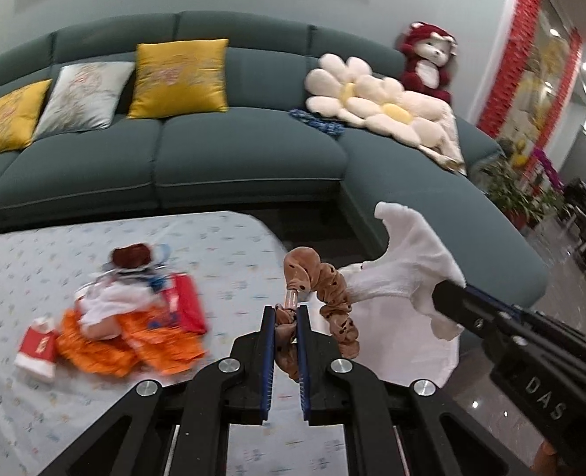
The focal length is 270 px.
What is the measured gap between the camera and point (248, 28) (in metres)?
1.057

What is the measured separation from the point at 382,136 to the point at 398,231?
119.2cm

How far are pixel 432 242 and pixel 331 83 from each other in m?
1.348

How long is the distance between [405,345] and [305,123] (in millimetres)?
944

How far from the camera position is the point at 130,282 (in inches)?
12.89

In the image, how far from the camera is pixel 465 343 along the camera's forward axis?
524 mm

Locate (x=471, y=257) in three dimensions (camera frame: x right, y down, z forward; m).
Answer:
(0.518, 0.054, 0.655)

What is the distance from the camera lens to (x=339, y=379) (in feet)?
0.232

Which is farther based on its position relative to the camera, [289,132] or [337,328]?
[289,132]

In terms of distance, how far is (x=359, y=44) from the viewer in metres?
1.267

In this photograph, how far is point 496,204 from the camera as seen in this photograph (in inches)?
55.83

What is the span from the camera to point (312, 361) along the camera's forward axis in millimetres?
81

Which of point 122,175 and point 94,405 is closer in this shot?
point 94,405

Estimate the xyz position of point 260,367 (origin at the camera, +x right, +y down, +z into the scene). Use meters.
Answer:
(-0.010, 0.041, 0.079)

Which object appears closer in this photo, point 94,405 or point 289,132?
point 94,405

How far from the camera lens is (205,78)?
0.954 m

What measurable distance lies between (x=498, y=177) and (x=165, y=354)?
77.97 inches
